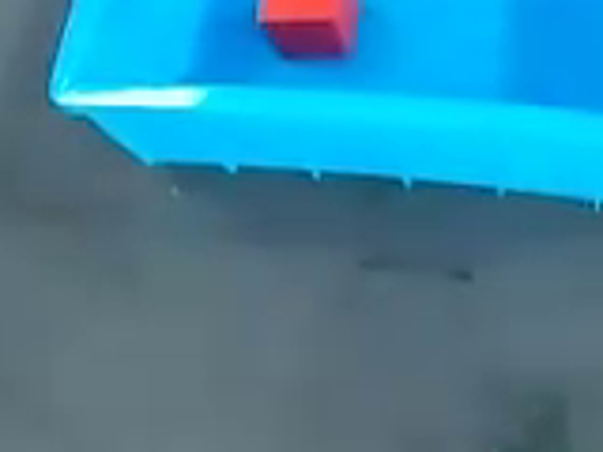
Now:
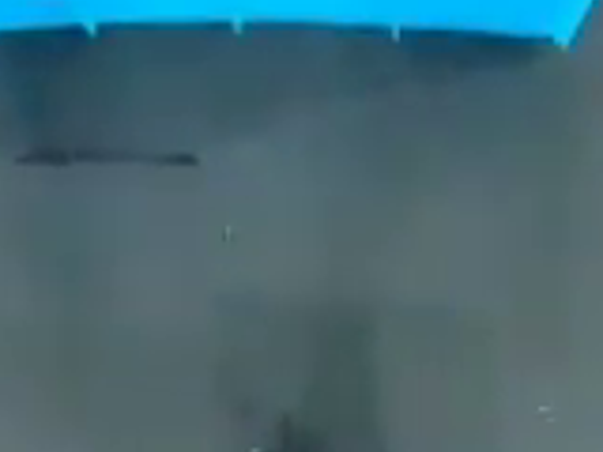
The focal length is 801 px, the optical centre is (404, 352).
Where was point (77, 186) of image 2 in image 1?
[396, 283]
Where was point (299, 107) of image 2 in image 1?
[535, 248]
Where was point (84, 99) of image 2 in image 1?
[401, 228]
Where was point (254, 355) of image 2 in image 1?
[499, 396]
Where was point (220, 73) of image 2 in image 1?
[487, 221]
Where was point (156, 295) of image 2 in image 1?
[444, 355]
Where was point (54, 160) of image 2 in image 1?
[381, 264]
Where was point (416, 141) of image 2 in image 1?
out of view
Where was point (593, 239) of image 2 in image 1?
out of view
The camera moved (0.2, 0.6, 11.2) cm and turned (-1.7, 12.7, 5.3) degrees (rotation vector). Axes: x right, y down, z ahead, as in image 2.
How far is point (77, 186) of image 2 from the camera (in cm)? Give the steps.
Same point in image 1: (396, 283)
Lens distortion: too large to triangulate
Depth ≈ 15.3 cm
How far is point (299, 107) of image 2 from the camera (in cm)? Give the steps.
Same point in image 1: (535, 248)
Lens distortion: too large to triangulate
Depth ≈ 15.8 cm
